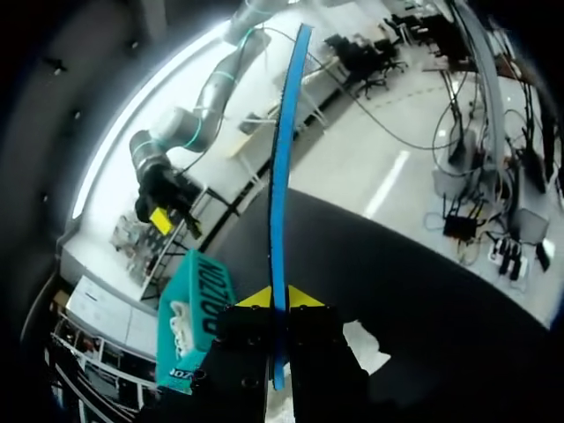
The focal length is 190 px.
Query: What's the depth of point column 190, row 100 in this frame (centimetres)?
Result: 219.8cm
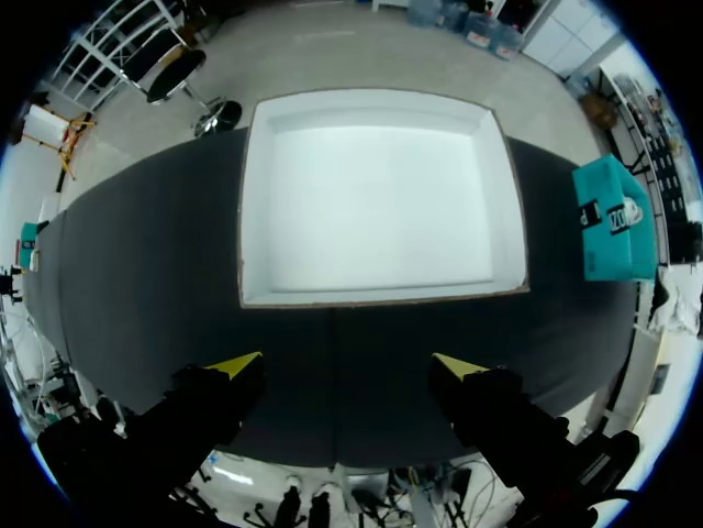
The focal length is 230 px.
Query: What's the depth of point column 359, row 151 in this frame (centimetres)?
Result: 35.0cm
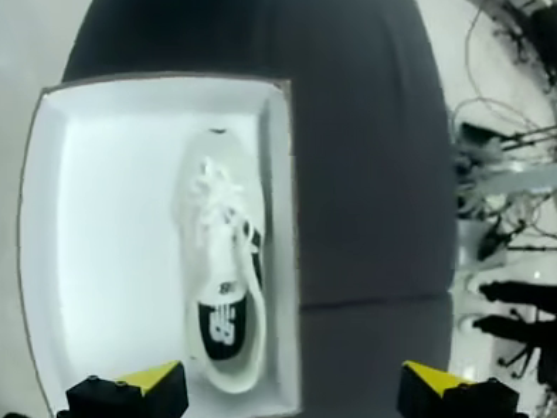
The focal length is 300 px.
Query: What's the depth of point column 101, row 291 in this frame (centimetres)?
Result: 32.2cm
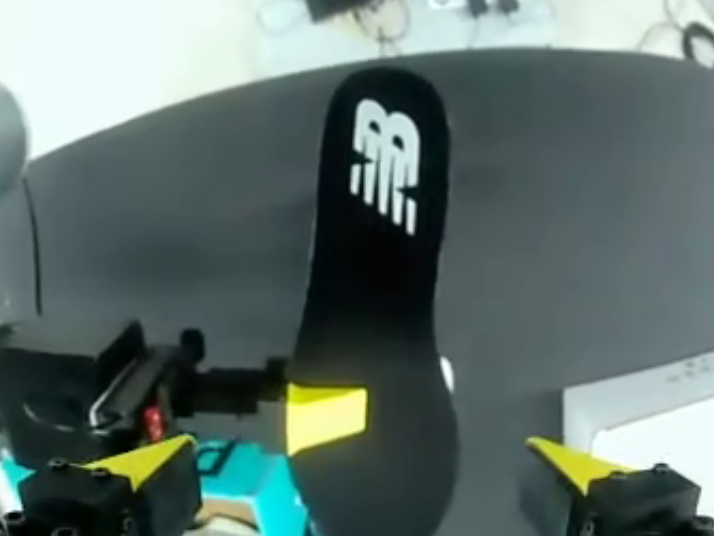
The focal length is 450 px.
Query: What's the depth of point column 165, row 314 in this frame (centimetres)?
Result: 52.7cm
